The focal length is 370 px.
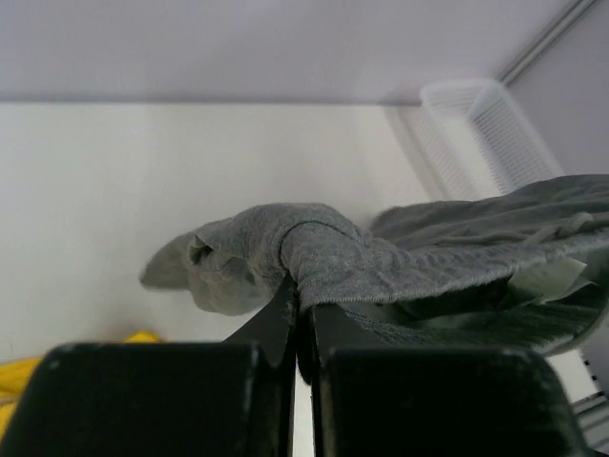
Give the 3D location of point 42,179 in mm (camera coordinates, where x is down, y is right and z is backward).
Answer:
(-79, -400, -573)

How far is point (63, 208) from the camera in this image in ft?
1.85

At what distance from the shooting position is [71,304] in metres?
0.52

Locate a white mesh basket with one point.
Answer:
(485,119)

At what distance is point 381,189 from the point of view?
2.511ft

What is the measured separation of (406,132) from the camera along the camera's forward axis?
859 mm

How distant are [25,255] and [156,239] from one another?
0.17 metres

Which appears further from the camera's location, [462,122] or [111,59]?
[462,122]

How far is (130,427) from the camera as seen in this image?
0.102 ft

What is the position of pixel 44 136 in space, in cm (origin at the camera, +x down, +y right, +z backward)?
(-15.2, -41.7, -60.2)

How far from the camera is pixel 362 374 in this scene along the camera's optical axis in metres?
0.03

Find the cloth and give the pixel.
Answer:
(314, 252)

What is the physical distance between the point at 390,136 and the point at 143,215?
0.55 meters

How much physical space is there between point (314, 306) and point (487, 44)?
88.2 centimetres

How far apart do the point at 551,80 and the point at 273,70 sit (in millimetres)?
613

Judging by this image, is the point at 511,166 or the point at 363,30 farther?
the point at 511,166

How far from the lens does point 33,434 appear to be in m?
0.03

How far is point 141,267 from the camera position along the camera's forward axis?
0.56 metres

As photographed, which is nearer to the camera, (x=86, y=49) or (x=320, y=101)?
(x=86, y=49)
